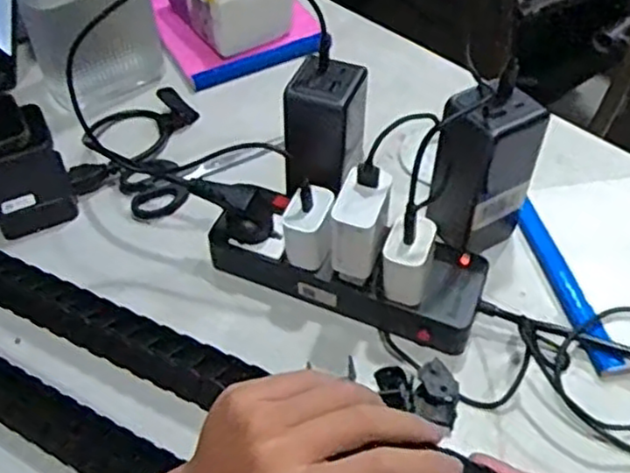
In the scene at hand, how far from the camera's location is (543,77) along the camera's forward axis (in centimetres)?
120.6

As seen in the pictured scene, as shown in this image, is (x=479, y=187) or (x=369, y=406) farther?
(x=479, y=187)

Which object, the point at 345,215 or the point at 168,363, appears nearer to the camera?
the point at 168,363

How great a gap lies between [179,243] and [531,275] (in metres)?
0.275

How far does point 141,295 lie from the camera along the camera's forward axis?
1.743 feet

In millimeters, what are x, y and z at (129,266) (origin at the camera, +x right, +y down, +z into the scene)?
(-152, 25, 555)

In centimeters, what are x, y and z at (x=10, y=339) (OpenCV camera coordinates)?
(-22.6, 7.6, 50.1)

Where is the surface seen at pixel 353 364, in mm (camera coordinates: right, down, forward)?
(24, 86, 484)

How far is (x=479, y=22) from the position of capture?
41.26 inches

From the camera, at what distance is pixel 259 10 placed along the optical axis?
0.709 meters

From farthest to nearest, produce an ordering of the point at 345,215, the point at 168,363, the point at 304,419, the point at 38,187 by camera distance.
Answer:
the point at 38,187 → the point at 345,215 → the point at 168,363 → the point at 304,419

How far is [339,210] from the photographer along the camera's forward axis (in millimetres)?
442

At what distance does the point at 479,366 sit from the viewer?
1.622ft

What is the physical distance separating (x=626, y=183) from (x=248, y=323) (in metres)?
0.336

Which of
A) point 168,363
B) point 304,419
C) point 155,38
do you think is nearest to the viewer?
point 304,419

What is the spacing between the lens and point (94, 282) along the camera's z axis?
544mm

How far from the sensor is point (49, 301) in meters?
0.439

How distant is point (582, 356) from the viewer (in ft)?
1.675

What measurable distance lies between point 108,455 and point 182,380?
9.0 cm

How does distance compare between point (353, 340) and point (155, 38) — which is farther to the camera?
point (155, 38)

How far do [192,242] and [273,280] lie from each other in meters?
0.082

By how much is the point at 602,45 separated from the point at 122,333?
846 millimetres

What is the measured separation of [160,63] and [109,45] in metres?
0.057
